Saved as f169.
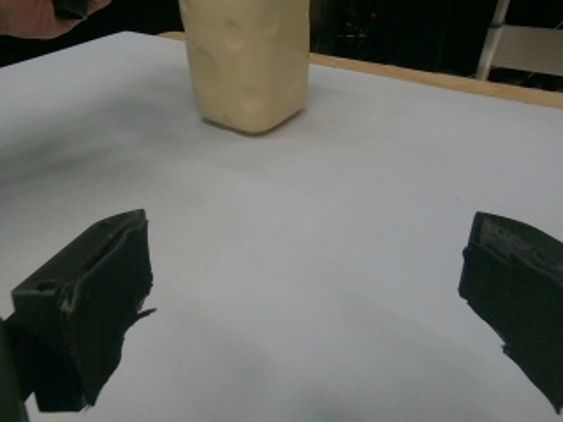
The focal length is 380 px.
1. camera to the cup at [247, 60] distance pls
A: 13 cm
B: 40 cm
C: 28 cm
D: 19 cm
C
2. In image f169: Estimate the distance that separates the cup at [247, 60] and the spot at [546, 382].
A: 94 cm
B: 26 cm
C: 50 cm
B
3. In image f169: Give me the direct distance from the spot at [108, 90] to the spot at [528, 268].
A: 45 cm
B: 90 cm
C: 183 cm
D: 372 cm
A
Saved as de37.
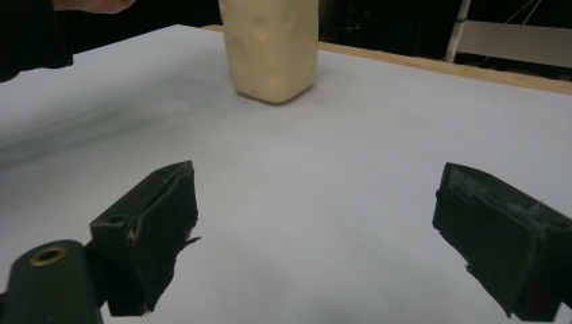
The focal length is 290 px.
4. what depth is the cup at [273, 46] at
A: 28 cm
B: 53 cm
A
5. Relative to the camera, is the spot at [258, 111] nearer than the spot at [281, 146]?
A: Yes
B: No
B
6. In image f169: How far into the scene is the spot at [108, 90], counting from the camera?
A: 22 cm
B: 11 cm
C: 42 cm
C
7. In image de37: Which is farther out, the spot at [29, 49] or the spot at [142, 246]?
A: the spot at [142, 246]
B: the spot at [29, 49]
B
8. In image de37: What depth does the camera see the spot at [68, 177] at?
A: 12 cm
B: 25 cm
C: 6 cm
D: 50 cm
B
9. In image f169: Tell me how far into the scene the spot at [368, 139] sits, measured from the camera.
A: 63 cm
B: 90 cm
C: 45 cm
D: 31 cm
D
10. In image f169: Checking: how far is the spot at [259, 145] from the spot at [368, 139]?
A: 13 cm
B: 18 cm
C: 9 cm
C
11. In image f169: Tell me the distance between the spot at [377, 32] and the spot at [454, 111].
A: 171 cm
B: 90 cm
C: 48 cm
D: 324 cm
A
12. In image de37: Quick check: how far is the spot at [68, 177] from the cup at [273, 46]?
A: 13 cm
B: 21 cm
B
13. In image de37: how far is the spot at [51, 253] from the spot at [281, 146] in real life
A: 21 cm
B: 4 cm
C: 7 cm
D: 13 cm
A
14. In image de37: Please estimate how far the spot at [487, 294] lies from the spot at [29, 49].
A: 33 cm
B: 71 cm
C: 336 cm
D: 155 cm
A
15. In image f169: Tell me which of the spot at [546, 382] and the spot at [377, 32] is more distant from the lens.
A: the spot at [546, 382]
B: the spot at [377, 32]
B
